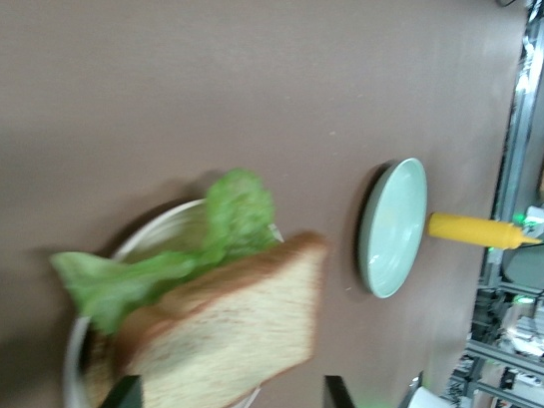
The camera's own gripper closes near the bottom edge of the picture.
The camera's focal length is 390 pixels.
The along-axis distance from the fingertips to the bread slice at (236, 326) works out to 7 centimetres.
